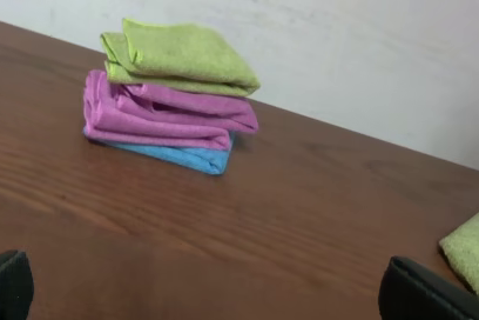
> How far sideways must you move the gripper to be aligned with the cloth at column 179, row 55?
left by 26 millimetres
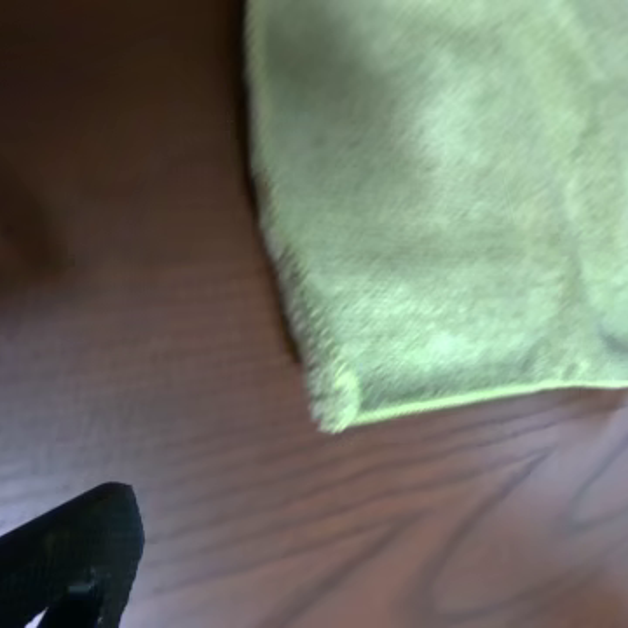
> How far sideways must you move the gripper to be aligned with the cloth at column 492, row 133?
right by 35 millimetres
